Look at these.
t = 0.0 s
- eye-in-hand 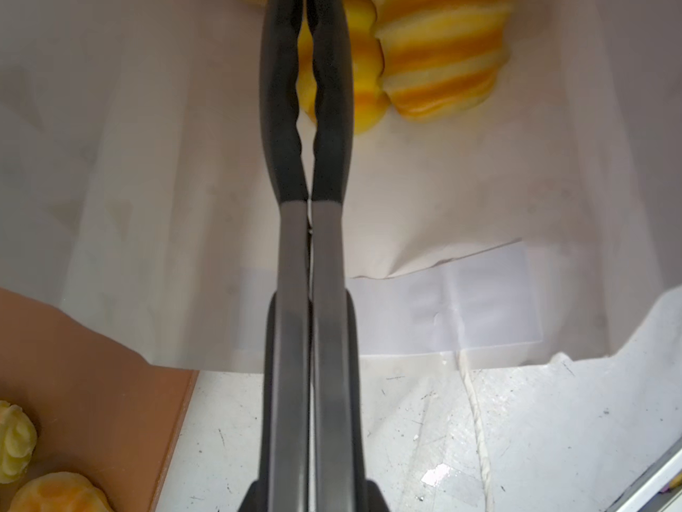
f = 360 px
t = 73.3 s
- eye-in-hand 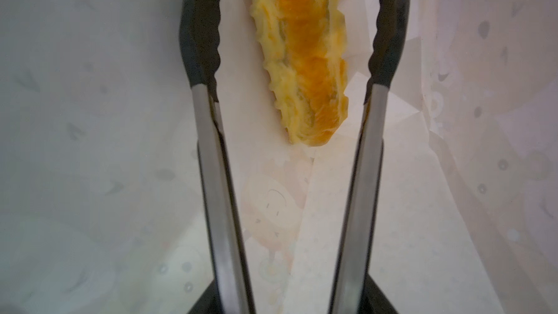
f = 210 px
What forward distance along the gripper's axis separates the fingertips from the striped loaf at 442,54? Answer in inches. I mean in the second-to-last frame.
6.1

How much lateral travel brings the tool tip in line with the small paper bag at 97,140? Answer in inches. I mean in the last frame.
left: 4.2

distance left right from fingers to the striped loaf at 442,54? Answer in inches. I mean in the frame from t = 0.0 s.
right: 2.7

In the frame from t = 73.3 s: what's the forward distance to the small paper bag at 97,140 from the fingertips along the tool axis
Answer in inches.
1.8

